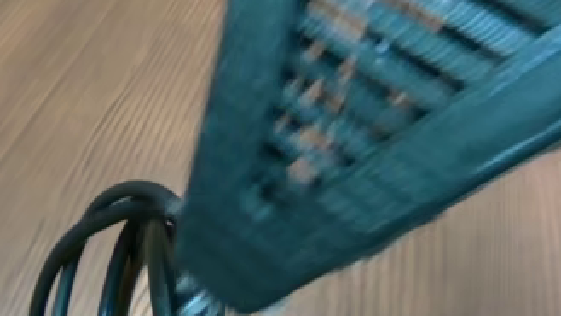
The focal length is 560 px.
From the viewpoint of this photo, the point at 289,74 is 0.075 m away.
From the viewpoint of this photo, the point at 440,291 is 0.478 m away.
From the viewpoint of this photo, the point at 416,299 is 0.473 m away.
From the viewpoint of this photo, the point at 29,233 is 0.508 m away.
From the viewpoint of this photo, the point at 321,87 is 0.074 m away.
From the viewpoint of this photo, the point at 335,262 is 0.072 m away.
